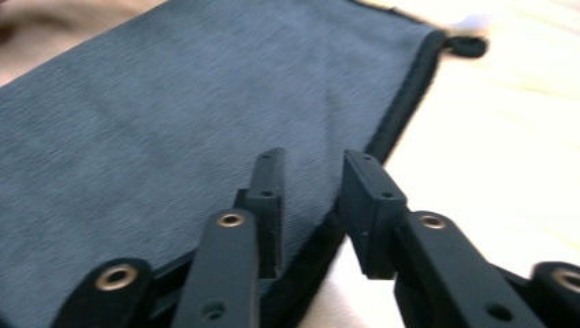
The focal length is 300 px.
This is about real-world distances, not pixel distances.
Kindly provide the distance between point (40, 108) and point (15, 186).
0.051 meters.
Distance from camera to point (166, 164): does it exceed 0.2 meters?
No.
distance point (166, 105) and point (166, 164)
0.043 meters.
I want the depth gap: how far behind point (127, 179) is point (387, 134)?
0.026 meters.
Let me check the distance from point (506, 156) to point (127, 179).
0.205 meters.
